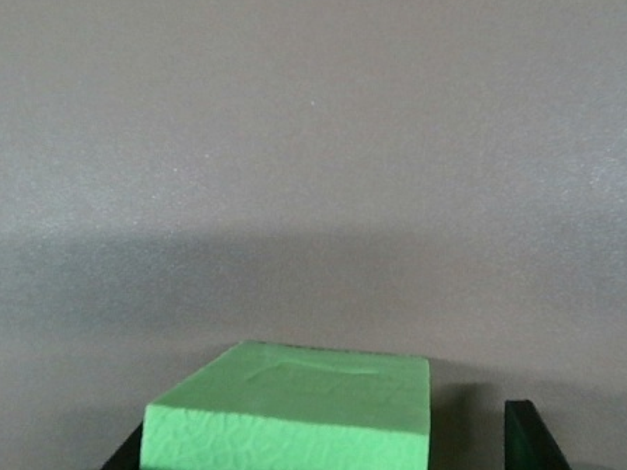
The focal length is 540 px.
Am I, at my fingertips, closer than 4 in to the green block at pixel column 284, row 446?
Yes
